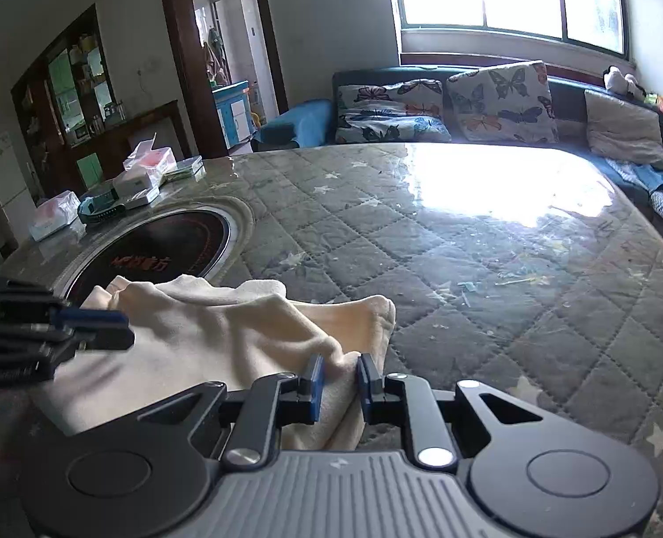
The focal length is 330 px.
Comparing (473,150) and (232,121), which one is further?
(232,121)

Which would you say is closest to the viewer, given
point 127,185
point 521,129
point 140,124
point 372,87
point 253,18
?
point 127,185

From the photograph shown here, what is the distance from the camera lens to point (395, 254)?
0.256 meters

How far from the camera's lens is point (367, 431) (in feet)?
0.419

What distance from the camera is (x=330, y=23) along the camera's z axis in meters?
1.653

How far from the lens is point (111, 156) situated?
2.094 m

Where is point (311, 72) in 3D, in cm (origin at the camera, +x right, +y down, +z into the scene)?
(-13.9, -130.0, 188.0)

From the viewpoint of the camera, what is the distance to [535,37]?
1700 millimetres

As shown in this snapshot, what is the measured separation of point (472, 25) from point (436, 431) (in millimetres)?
2943

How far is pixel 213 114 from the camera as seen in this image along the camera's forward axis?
2.433 metres

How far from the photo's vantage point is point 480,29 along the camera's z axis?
6.220 feet

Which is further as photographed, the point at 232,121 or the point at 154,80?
the point at 232,121

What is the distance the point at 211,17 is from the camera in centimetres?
296.0

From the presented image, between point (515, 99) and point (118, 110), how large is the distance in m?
2.963

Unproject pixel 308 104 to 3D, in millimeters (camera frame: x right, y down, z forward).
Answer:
(-135, -941, 1709)

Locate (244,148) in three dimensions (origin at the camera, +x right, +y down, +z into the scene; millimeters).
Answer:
(-913, -1264, 3199)

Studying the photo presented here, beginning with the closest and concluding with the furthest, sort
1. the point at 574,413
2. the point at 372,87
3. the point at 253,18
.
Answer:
1. the point at 574,413
2. the point at 372,87
3. the point at 253,18

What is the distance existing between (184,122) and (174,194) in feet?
7.688

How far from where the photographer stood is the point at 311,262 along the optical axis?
0.264 m

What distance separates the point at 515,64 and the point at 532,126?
14.66 inches

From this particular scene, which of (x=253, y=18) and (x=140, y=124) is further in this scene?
(x=253, y=18)

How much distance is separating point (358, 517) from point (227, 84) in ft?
14.568

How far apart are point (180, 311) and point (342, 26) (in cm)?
214.5
